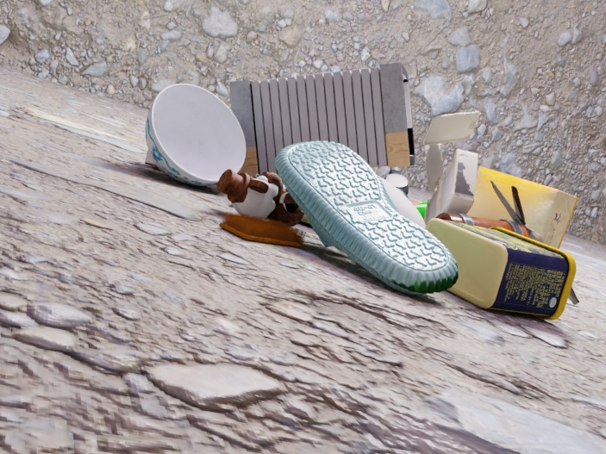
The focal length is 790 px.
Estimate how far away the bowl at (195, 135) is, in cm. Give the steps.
Edges: (195, 85), (195, 185)
True size: about 13.4 cm
Size in pixels = 185 - 85 = 100 px
Depth = focal length * true size / size in pixels = 790 * 13.4 / 100 = 105.9 cm
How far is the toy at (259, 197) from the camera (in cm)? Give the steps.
Edges: (217, 188), (298, 206)
True size: about 9.5 cm
Size in pixels = sqrt((298 - 217)^2 + (206 - 188)^2) = 83 px
Depth = focal length * true size / size in pixels = 790 * 9.5 / 83 = 90.4 cm
